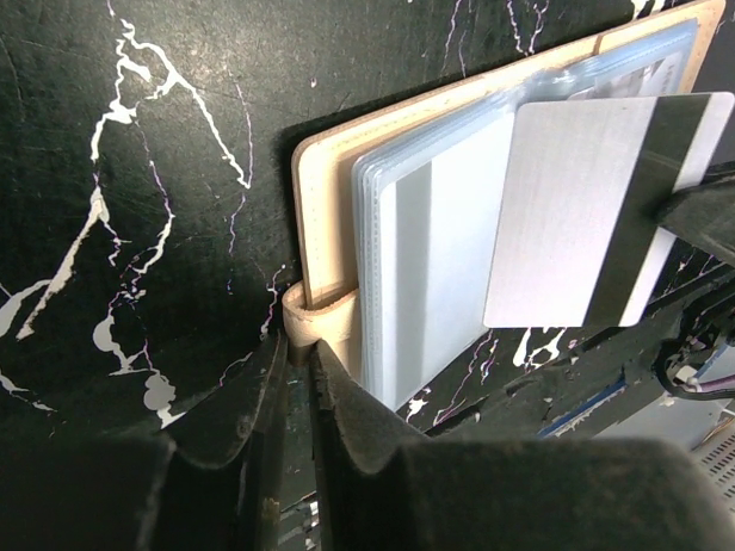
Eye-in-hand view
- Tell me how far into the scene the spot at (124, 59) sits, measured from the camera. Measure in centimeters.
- 8.5 cm
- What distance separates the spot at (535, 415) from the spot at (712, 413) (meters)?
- 0.496 m
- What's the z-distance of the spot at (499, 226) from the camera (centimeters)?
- 16.5 cm
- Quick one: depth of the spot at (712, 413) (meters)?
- 0.679 m
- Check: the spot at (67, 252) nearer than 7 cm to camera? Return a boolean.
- false
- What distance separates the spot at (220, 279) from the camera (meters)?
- 0.123 m
